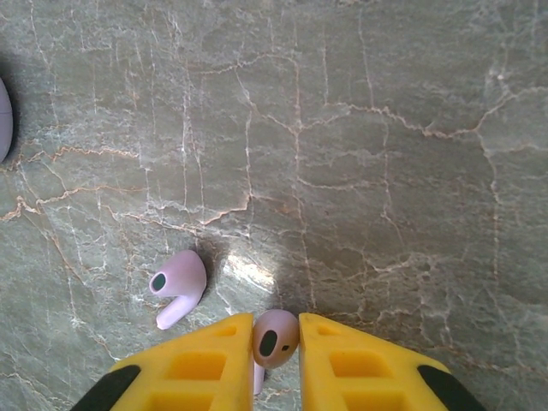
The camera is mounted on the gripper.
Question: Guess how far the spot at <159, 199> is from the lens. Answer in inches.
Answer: 4.2 in from the camera.

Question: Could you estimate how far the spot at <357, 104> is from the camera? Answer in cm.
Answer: Estimated at 7.9 cm.

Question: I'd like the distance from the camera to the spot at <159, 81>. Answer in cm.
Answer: Estimated at 10.0 cm.

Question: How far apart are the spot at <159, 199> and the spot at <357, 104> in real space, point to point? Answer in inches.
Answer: Best guess: 2.7 in.

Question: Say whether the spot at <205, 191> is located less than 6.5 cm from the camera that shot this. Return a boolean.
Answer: False

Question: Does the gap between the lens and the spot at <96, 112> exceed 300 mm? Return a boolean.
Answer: False

